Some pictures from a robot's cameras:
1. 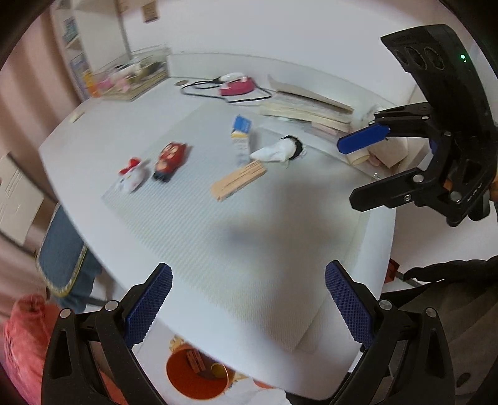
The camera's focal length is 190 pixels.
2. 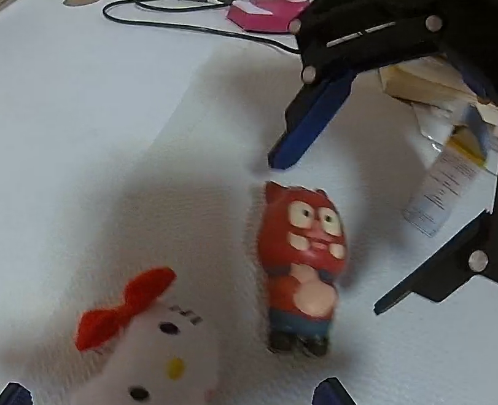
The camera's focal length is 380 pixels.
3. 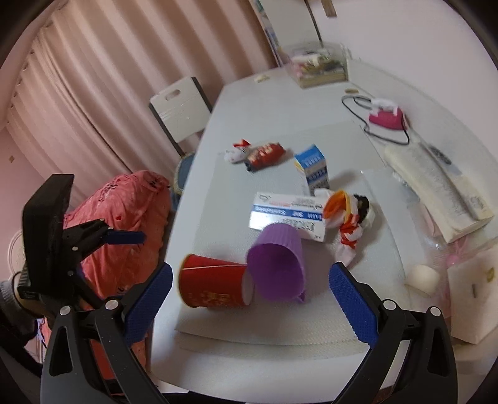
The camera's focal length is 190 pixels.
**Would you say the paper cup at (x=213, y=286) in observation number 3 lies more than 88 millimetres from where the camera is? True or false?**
True

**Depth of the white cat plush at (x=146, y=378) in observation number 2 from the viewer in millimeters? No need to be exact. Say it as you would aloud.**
One hundred thirteen millimetres

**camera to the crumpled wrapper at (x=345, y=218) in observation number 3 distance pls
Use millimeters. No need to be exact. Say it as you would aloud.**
One hundred eighty-six millimetres

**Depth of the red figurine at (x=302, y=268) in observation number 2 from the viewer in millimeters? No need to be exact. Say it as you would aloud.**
One hundred fifty-one millimetres

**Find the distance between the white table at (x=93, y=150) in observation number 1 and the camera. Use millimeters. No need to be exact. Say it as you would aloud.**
Three hundred seventy-five millimetres

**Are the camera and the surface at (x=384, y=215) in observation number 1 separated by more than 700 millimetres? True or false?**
False

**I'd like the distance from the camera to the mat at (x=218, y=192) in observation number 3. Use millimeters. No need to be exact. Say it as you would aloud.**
Three hundred eighty-one millimetres

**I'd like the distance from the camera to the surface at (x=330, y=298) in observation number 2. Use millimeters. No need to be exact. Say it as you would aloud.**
One hundred forty-nine millimetres

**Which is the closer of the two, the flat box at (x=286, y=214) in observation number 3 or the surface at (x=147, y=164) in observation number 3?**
The flat box at (x=286, y=214) in observation number 3

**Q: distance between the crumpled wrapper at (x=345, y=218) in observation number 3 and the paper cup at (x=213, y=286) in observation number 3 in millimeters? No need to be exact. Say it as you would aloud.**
One hundred sixty-one millimetres

